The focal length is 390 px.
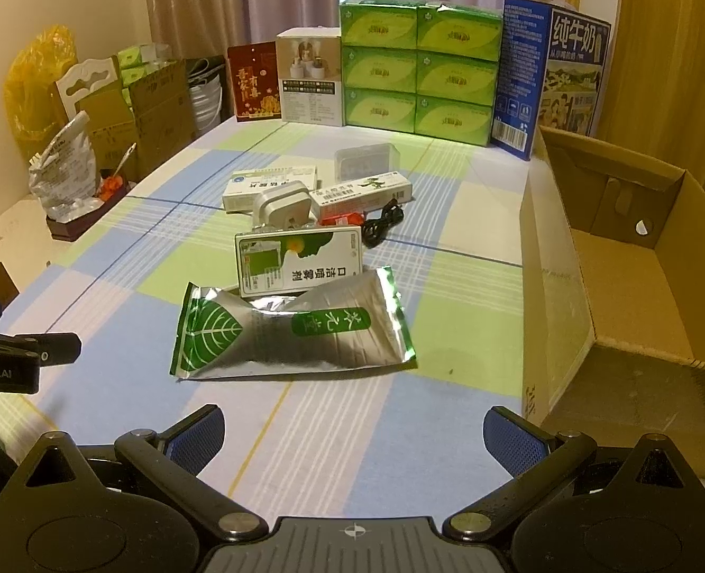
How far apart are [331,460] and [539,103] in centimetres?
64.1

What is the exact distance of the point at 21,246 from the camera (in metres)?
1.061

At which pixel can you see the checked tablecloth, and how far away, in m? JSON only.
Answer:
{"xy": [345, 425], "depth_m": 0.312}

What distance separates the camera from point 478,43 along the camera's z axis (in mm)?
575

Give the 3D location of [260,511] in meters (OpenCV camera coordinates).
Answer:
(-0.070, 0.169, 0.259)

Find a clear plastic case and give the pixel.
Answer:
(364,160)

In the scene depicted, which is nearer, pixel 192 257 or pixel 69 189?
pixel 192 257

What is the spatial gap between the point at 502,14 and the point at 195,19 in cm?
171.0

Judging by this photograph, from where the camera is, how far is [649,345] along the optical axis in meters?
0.352

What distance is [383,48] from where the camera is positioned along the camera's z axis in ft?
2.112

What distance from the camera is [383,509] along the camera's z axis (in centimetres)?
26.0

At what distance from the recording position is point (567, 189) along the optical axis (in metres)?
0.499

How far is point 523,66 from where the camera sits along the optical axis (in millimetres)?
565

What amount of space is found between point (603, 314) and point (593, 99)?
511 mm

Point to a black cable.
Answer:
(382, 226)

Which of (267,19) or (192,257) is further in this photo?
(267,19)

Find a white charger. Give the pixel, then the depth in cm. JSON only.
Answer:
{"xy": [282, 208], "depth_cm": 49.4}

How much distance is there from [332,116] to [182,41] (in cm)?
156.7

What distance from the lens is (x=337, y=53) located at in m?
0.676

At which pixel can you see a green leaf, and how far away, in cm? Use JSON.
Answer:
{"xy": [292, 332], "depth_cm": 36.1}

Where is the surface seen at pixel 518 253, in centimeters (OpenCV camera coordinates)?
(20.9, -4.4, 46.9)

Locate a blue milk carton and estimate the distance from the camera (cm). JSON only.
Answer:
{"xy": [551, 75], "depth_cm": 54.7}

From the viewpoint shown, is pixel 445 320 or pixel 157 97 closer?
pixel 445 320
